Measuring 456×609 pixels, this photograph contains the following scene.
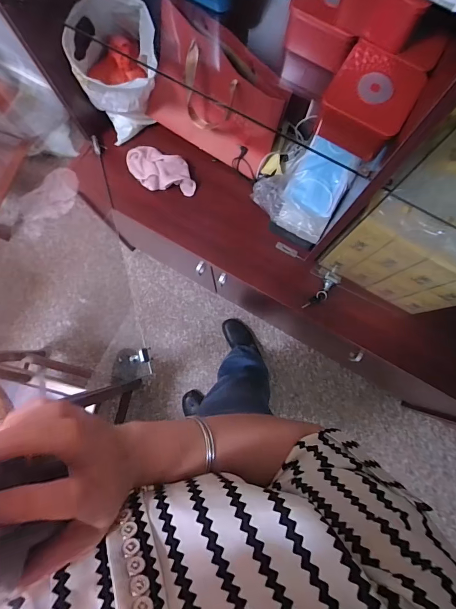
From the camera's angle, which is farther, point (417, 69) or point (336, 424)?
point (336, 424)

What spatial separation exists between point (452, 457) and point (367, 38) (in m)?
1.26

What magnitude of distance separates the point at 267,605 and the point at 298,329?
1079mm

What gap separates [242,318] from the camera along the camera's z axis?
1.32m

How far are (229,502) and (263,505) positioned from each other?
2.5cm

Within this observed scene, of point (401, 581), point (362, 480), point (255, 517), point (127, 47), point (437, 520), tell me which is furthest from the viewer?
point (437, 520)

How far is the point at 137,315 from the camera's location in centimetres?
132.7

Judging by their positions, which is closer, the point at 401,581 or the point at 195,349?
the point at 401,581

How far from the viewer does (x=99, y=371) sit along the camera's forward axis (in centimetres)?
129.3

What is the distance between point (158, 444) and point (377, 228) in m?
0.42

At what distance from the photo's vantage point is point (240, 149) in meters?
0.77

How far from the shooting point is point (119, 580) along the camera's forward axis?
0.23 m

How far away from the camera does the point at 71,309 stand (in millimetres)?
1346

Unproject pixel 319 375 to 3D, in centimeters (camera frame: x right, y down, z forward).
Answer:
(32.8, 24.9, 129.2)

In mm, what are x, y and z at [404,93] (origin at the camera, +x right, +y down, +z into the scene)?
(204, -244, 404)

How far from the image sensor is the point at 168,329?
133.2 centimetres

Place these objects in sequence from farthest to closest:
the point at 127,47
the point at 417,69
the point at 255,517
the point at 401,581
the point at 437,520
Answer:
the point at 437,520
the point at 127,47
the point at 417,69
the point at 255,517
the point at 401,581

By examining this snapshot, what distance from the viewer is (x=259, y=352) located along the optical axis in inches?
52.04

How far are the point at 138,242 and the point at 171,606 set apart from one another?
123.6 centimetres

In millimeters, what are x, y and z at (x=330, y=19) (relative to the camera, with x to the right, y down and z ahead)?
(125, -349, 421)

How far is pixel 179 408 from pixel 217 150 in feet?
2.95

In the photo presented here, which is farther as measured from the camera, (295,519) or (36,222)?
(36,222)

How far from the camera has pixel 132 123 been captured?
0.78 metres
